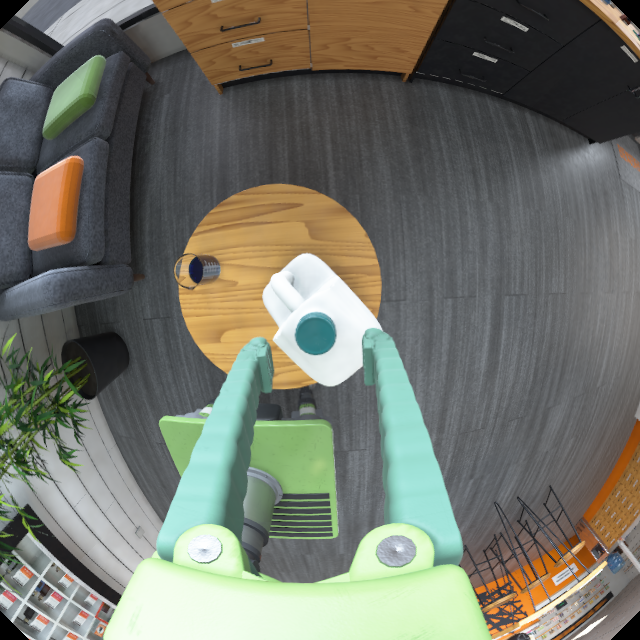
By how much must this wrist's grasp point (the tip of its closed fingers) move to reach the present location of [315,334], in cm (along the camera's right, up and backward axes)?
(-0.2, 1.6, -5.6)

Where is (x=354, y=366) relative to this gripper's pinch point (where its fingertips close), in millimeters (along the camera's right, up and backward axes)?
(50, -32, -123)

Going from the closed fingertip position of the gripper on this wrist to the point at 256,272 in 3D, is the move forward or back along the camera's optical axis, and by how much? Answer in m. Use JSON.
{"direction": "forward", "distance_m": 0.325}

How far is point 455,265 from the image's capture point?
40.58 inches

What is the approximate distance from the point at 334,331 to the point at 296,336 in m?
0.043

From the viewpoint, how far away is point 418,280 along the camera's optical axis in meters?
1.049

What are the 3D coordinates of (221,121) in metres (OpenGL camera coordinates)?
(-0.455, 0.916, -0.897)

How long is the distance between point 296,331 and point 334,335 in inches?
1.66

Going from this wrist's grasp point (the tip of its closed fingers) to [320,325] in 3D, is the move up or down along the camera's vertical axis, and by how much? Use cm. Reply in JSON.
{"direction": "up", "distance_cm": 2.6}

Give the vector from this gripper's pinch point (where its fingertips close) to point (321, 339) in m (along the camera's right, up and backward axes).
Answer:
(0.004, 0.011, -0.057)

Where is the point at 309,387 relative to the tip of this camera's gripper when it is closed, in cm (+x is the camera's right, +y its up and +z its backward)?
(-4.2, -25.3, -84.3)

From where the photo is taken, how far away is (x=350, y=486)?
1.296 metres

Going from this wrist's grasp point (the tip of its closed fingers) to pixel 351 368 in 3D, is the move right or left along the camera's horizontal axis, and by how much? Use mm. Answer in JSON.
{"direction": "right", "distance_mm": 46}

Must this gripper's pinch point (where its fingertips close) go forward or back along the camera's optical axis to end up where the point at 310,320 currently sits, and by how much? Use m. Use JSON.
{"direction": "forward", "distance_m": 0.053}

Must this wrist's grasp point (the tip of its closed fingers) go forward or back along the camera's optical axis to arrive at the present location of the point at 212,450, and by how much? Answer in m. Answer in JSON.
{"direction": "back", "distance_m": 0.144}

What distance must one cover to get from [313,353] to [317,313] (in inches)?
1.79

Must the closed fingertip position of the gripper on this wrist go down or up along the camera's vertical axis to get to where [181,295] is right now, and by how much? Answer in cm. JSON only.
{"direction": "up", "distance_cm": 9.2}

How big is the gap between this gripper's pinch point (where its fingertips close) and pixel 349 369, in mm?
135

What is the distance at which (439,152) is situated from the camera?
0.921 m

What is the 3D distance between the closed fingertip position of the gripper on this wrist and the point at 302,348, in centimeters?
6.2
